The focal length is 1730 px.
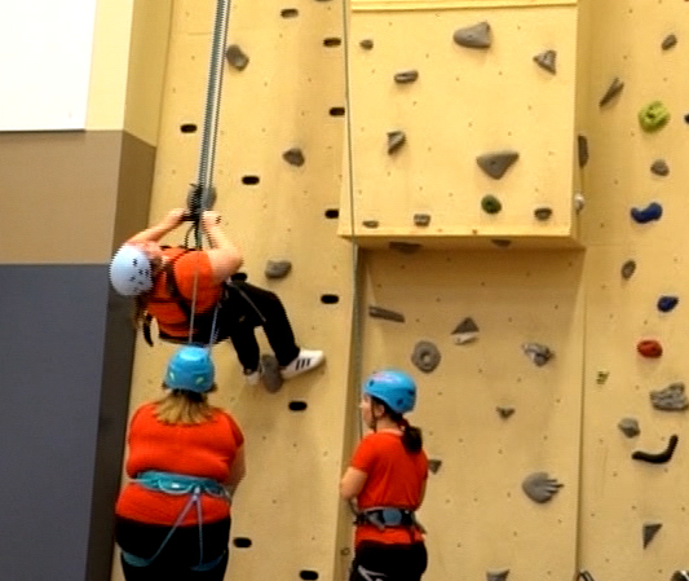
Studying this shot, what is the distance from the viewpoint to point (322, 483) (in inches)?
262

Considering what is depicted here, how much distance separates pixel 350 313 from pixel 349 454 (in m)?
0.54

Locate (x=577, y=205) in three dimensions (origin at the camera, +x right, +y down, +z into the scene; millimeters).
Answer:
(868, -318, 6423)

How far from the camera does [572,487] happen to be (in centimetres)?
647

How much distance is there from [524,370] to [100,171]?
6.07 ft

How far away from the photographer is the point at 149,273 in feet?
20.6

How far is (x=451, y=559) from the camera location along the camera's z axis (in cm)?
656

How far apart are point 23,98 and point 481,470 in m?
2.37

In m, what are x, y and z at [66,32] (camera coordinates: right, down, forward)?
(-1.14, -1.05, 7.03)

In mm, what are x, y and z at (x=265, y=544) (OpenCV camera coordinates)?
(-301, 967, 6694)

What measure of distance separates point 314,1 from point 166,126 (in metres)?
0.81

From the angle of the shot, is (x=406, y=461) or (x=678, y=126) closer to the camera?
(x=406, y=461)

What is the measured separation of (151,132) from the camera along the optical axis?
7.17 m

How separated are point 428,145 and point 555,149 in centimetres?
49

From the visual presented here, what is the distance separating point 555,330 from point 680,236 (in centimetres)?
60

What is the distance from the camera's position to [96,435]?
6720 mm

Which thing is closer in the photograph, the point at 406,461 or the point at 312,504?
the point at 406,461

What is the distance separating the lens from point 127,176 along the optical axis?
6.91 meters

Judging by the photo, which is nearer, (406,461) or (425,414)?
(406,461)

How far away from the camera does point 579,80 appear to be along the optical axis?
6.49m

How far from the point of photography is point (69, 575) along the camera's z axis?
6664 mm
